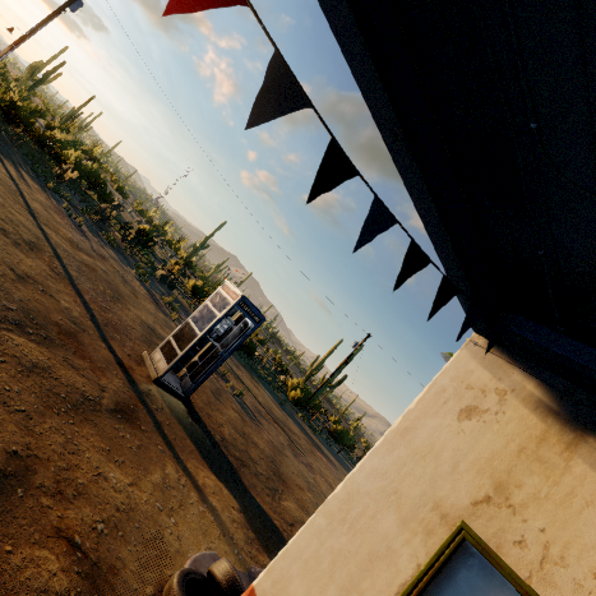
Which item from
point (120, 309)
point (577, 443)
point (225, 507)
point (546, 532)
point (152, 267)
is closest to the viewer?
point (546, 532)

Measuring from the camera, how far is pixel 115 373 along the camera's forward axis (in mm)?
7581

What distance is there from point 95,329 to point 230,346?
294cm

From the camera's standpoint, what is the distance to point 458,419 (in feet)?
12.8

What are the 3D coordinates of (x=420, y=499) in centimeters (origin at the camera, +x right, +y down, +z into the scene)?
(104, 171, 368)

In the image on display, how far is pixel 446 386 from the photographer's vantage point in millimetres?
4161

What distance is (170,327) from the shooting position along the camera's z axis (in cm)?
1567

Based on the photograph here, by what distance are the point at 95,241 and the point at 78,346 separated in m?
10.8

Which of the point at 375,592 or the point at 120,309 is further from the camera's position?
the point at 120,309

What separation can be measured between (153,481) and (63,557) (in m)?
2.25

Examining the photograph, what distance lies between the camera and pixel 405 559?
11.4 ft

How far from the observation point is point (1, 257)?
23.6 ft

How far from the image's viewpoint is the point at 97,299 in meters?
10.3

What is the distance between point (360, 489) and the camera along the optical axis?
3.99 metres

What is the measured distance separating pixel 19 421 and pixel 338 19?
473 cm

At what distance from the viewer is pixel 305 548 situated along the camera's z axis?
393 centimetres

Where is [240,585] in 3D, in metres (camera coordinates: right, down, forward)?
(-0.60, 2.92, 4.41)

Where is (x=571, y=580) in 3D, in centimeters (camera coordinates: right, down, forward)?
(181, 186, 293)

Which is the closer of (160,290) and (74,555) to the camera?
(74,555)

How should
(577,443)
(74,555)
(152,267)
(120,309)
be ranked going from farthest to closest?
1. (152,267)
2. (120,309)
3. (74,555)
4. (577,443)

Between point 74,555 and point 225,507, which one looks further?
point 225,507

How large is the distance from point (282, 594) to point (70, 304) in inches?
273

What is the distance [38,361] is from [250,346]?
24843 mm
